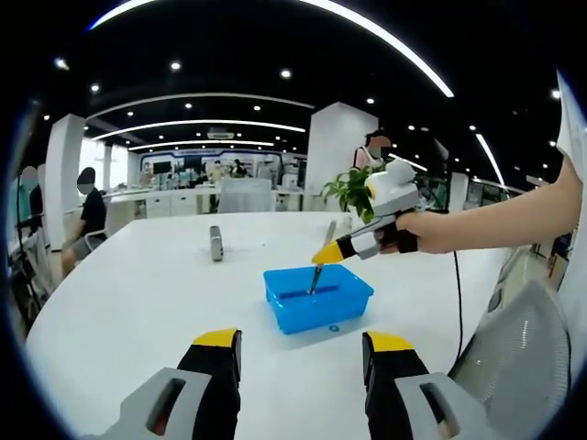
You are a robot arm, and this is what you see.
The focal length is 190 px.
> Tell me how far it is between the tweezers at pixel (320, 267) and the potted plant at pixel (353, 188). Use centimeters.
~55.5 centimeters
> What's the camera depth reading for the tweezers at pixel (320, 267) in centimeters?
29.4 centimeters.
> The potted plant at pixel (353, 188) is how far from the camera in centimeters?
Its depth is about 75.5 centimeters.
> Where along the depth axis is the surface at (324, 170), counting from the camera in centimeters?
Around 340.2 centimeters.
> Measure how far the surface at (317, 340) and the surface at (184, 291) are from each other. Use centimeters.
About 27.9 centimeters, straight-line.
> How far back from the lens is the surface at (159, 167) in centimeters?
Maybe 382.6 centimeters.
